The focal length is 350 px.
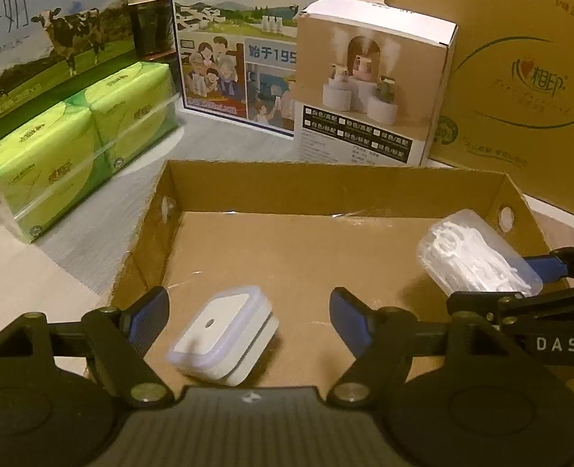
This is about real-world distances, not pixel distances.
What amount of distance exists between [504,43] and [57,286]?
0.509m

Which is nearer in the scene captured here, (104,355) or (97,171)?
(104,355)

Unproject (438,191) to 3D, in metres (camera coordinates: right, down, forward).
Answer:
(0.146, -0.038, 0.308)

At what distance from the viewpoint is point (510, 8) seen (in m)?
0.246

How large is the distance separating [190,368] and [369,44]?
262 mm

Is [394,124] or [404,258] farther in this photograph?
[404,258]

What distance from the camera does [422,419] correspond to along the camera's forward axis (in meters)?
0.053

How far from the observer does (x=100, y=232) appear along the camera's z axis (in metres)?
0.307

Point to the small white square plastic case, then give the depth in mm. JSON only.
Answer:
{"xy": [223, 337], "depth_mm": 184}

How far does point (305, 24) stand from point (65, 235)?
30.5 centimetres

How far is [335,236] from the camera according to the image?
1.035 feet

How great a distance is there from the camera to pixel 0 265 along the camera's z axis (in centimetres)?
26.3

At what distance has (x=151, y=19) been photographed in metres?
0.392

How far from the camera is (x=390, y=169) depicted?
29.1cm

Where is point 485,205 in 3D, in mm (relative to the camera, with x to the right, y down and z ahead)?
(210, -25, 322)

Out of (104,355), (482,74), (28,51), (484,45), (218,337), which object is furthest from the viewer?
(482,74)

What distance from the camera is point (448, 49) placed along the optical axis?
213 mm

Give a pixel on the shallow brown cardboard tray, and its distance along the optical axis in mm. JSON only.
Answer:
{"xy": [333, 188], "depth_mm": 308}

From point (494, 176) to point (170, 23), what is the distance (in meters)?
0.452
